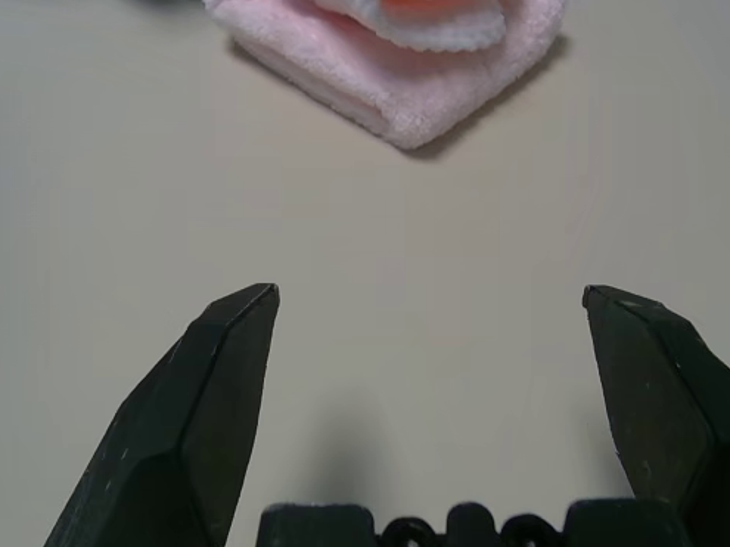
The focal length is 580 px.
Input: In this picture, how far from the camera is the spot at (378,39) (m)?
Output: around 0.25 m
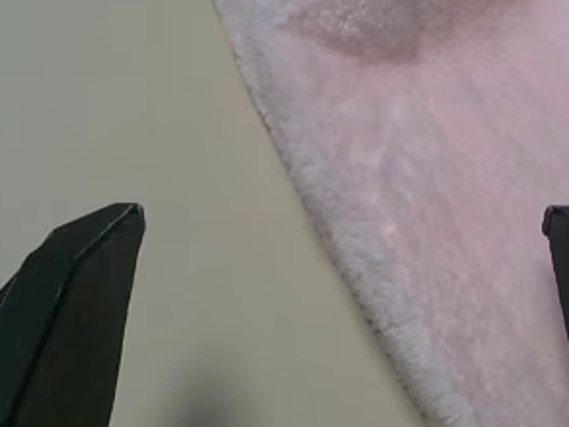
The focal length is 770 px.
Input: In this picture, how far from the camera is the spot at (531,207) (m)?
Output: around 0.17 m
